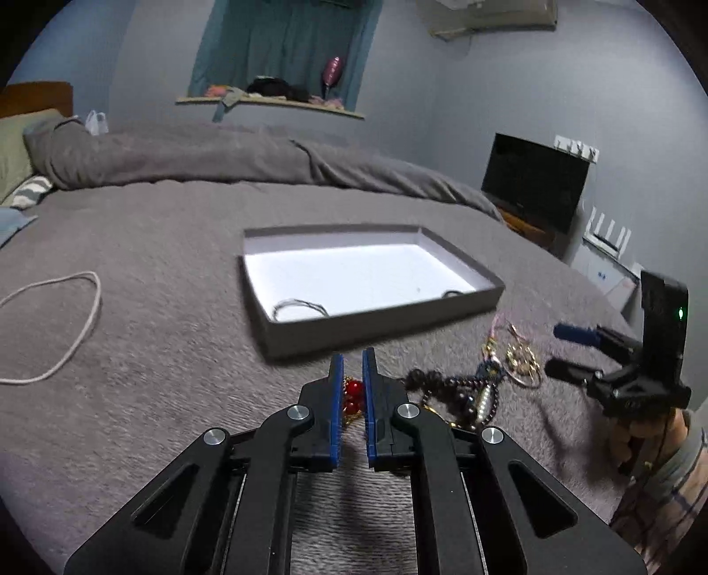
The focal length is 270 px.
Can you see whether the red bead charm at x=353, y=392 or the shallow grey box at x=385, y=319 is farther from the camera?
That's the shallow grey box.
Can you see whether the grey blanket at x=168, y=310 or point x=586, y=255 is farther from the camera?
That's point x=586, y=255.
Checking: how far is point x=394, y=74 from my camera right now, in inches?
Depth: 74.0 inches.
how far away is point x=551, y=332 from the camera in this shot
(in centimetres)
Around 29.4 centimetres.
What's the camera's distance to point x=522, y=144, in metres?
Roughly 1.252 metres from the viewpoint.
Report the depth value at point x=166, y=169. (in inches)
Approximately 22.4 inches.
